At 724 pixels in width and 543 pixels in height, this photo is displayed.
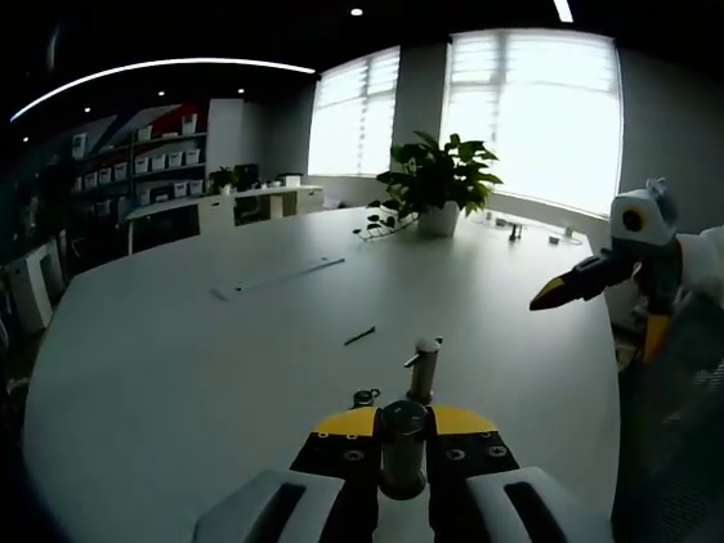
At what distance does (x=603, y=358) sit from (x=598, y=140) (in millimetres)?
2341

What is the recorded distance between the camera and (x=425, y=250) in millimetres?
722

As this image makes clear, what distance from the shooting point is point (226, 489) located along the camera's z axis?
0.448 feet

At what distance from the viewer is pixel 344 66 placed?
3.274 meters

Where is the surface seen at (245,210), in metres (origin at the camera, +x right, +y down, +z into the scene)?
(-1.889, -0.987, 4.023)

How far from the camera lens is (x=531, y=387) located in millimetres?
238

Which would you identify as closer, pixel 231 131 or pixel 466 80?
pixel 466 80

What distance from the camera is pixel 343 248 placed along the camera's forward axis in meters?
0.710

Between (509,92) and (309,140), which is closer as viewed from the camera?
(509,92)

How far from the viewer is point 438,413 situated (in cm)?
9.5

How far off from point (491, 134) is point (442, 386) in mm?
2614

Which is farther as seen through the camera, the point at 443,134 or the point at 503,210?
the point at 443,134

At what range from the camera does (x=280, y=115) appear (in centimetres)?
457.0

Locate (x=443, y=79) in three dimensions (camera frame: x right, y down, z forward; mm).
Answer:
(774, -2059, 2256)

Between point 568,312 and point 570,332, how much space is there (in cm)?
8.6

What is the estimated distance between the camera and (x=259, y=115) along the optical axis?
4.721 m

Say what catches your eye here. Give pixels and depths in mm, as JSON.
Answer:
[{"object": "potted plant", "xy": [439, 179], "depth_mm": 806}]

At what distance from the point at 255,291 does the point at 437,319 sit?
312 millimetres
